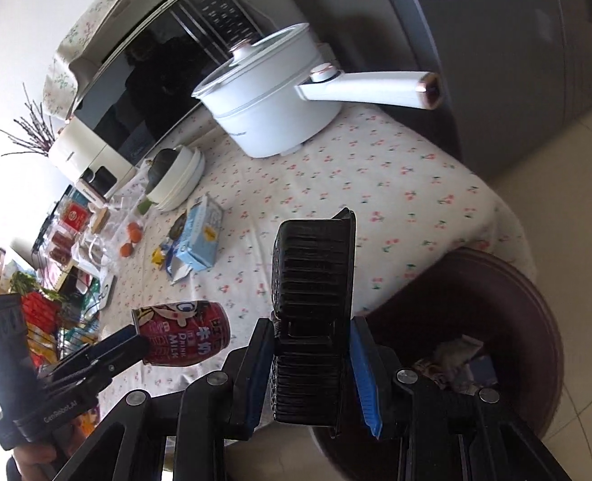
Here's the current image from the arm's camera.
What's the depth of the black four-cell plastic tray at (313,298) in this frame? 4.6 inches.
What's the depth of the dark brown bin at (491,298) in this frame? 9.4 inches.
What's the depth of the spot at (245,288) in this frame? 13.1 inches.
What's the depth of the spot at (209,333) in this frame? 8.5 inches.
